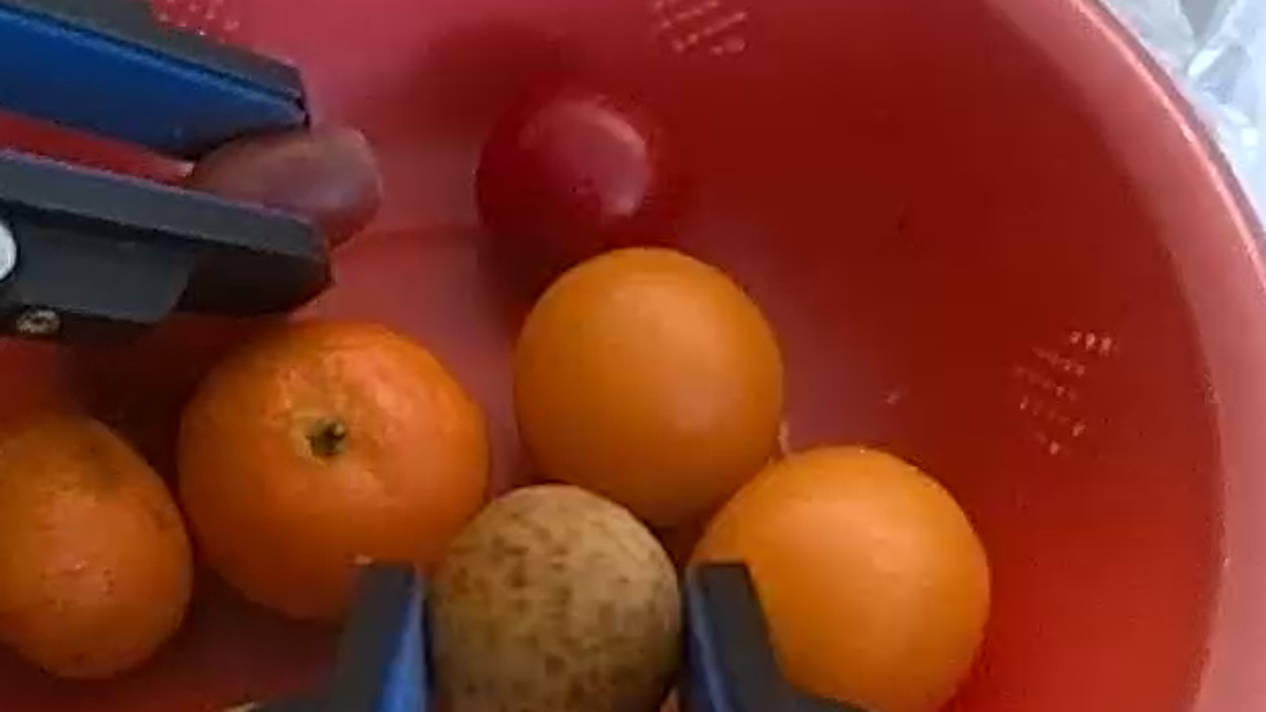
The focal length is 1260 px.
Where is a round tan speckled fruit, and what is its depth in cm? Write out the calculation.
Pixel: (551, 586)
Endpoints: (430, 631), (680, 631)
Size in pixels = 680 − 430 = 250 px
Physical size ≈ 2.3 cm
Distance from the camera = focal length × physical size / size in pixels = 1260 × 2.3 / 250 = 11.6 cm
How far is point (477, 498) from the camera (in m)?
0.153
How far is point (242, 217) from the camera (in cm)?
14.1
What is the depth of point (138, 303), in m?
0.131
